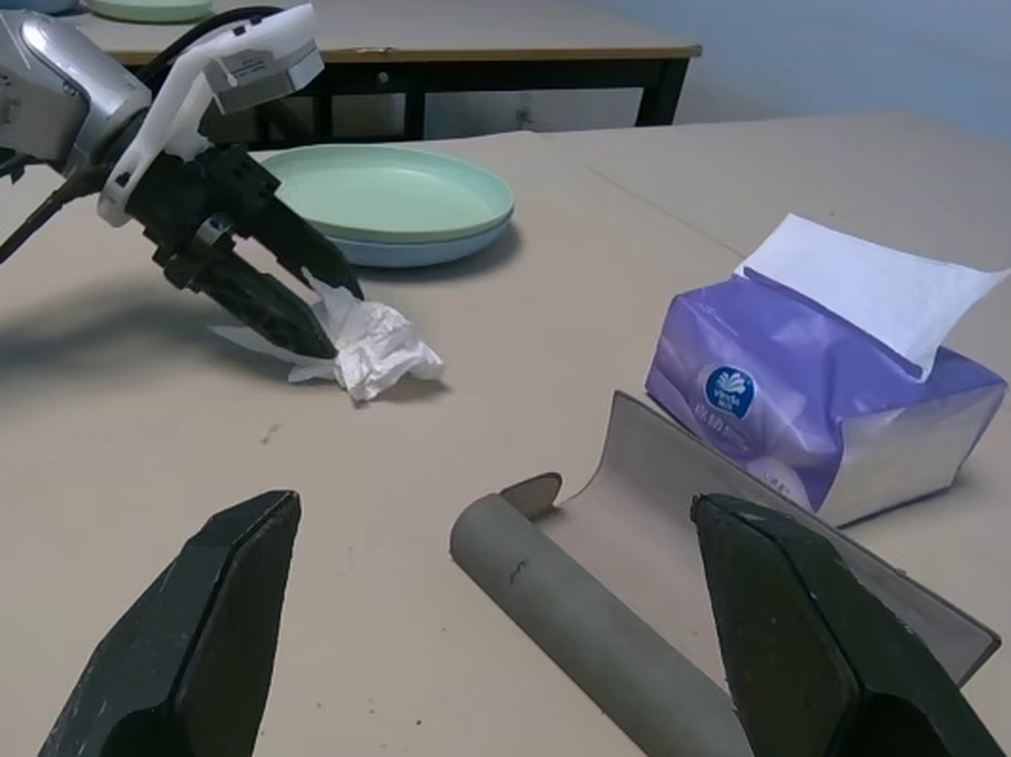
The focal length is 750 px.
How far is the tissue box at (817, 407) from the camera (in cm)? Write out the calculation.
Physical size ~ 14.4 cm
Endpoints: (659, 346), (961, 463)
Size in the image = sqrt((961 - 659)**2 + (463 - 346)**2) = 324 px
Distance from the camera = focal length * physical size / size in the image = 750 * 14.4 / 324 = 33.3 cm
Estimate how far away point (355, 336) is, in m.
0.37
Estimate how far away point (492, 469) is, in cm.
33.3
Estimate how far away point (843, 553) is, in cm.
24.1
